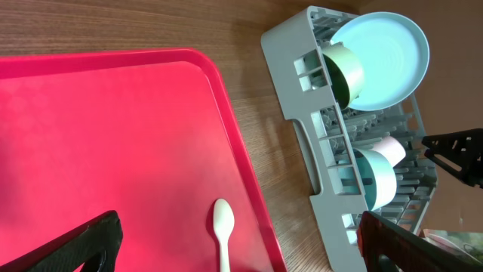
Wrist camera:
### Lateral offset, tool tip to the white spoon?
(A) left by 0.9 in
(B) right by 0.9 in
A

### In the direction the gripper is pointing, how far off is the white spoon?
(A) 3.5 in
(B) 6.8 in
B

